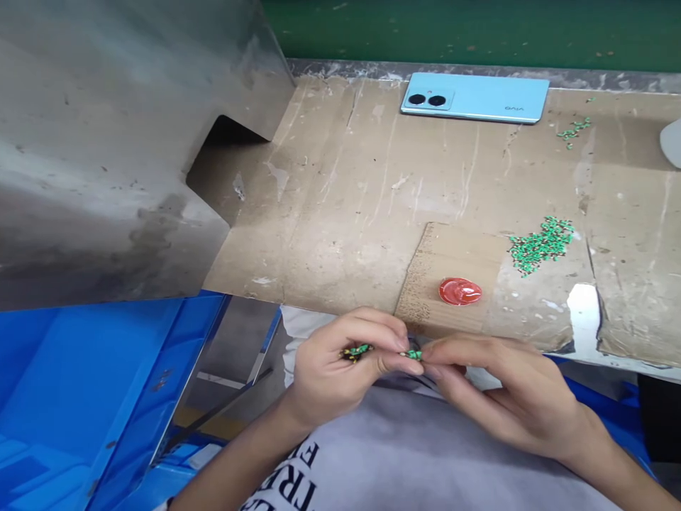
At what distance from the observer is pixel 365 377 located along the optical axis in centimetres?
15.0

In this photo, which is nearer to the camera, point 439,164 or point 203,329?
point 439,164

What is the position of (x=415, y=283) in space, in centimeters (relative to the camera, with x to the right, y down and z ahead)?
(8.3, 4.0, 23.5)

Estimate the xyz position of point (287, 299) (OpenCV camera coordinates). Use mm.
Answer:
(-61, 68, 266)

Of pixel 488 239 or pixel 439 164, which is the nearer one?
pixel 488 239

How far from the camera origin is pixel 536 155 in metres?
0.236

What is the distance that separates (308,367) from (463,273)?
18.8cm

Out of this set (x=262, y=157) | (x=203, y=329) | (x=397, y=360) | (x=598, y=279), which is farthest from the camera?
(x=203, y=329)

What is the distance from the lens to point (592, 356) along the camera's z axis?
191 millimetres

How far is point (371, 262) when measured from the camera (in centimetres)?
25.2

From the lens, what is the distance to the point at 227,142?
1.051 feet

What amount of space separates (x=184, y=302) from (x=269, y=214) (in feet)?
0.987

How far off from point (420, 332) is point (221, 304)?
0.465 metres

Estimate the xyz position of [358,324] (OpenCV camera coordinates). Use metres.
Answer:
(0.012, 0.060, 0.143)

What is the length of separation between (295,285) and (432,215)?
0.193 meters

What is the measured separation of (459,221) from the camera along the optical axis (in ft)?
0.785

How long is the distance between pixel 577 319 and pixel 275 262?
0.334 meters

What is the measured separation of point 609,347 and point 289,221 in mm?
379

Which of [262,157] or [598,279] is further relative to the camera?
[262,157]

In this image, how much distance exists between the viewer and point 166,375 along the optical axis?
1.569 ft

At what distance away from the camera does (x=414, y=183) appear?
0.852 feet

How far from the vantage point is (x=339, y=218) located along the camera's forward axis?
0.270 meters

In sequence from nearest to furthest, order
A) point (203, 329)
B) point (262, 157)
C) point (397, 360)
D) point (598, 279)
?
point (397, 360)
point (598, 279)
point (262, 157)
point (203, 329)
